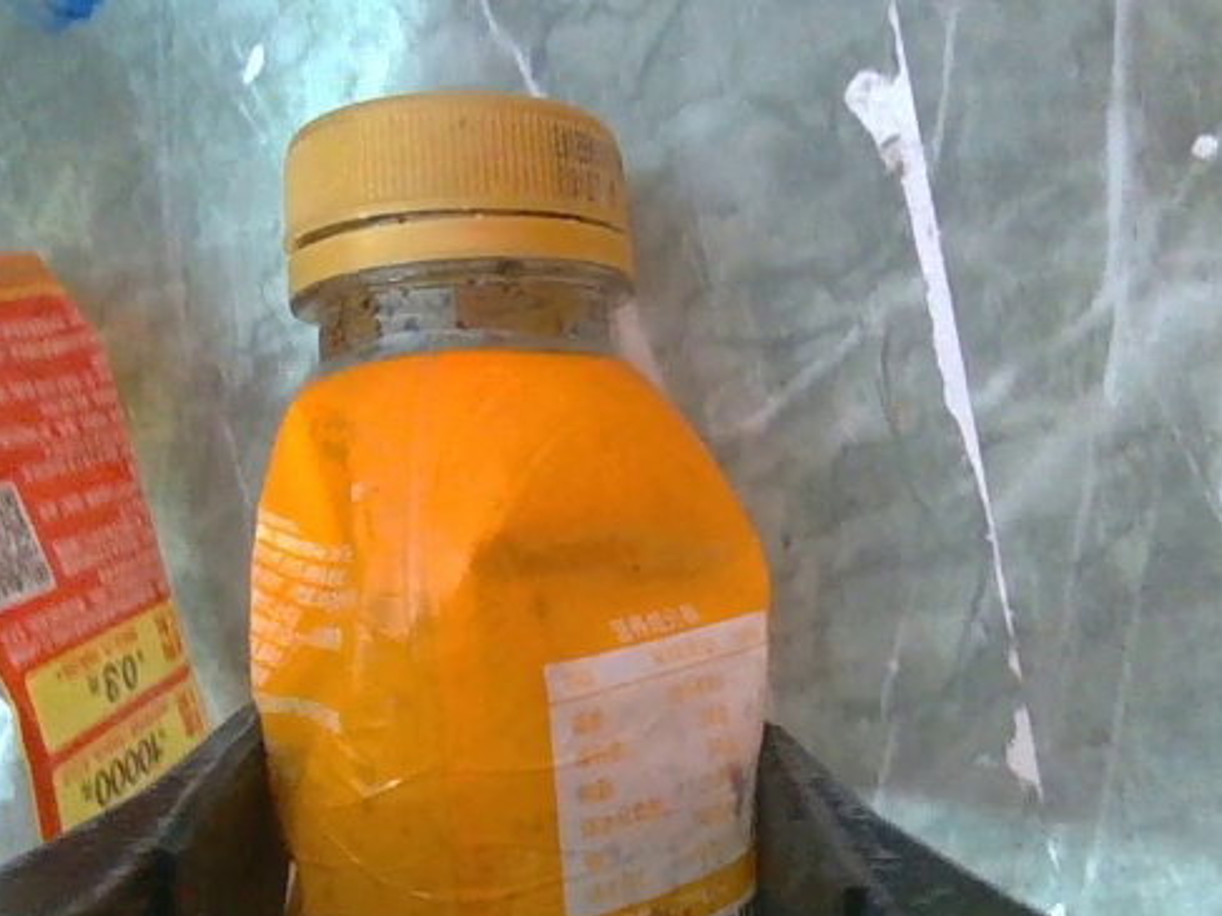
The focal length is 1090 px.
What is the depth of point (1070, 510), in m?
0.14
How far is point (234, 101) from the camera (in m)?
0.16
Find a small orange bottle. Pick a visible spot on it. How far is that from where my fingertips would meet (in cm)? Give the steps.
Where the fingertips would meet: pixel (532, 736), depth ~ 14.9 cm
Small orange bottle: pixel (515, 596), depth ~ 10.3 cm
Forward = object depth - fingertip depth = 10.3 - 14.9 = -4.6 cm
Right of the fingertips ~ 0.0 cm
Down from the fingertips ~ -1.9 cm
Total distance = sqrt(forward**2 + right**2 + down**2) = sqrt((-4.6)**2 + 0.0**2 + (-1.9)**2) = 5.0 cm
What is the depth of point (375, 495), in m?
0.10
